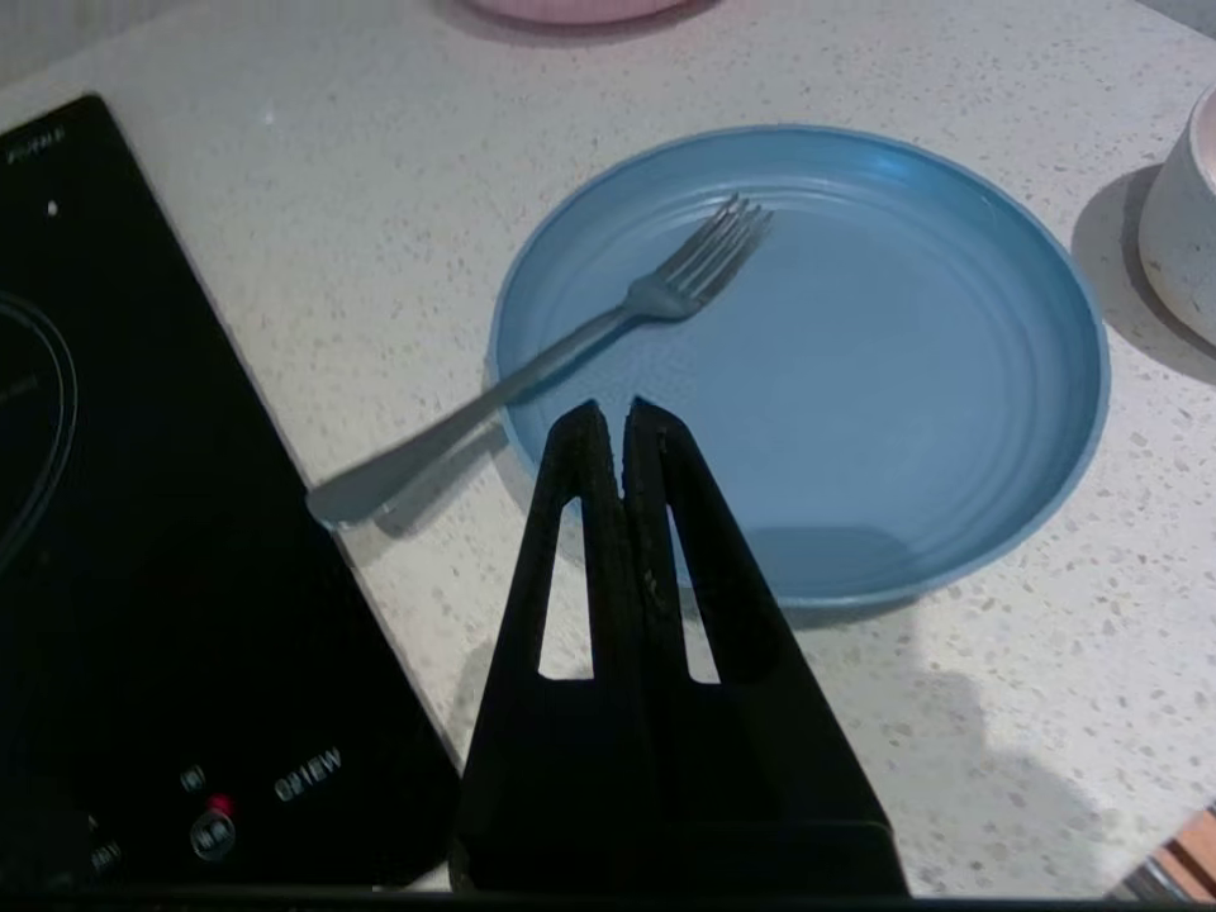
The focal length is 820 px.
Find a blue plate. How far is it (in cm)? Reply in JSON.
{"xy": [864, 418], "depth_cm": 27.3}
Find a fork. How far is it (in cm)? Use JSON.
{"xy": [547, 369], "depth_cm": 28.8}
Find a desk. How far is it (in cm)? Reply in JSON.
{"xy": [383, 166], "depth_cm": 36.5}
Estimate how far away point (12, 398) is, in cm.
31.8
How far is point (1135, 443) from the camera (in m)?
0.268
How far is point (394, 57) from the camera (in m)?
0.403
